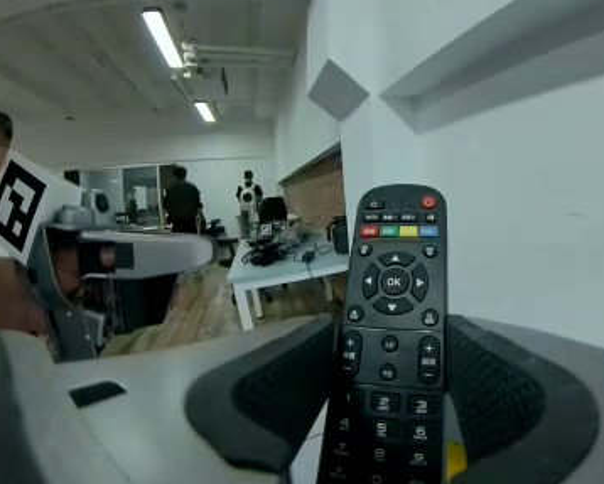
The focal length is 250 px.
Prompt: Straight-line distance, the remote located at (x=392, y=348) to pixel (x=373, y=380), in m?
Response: 0.016 m

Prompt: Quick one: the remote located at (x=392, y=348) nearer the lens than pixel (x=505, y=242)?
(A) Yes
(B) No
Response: (A) Yes

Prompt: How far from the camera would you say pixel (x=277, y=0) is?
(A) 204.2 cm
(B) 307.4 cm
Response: (A) 204.2 cm

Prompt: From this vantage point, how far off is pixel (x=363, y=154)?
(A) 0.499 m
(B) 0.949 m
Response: (B) 0.949 m

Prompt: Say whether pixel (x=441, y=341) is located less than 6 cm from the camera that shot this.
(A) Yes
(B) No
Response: (B) No

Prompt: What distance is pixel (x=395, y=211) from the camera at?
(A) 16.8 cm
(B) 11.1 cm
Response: (B) 11.1 cm

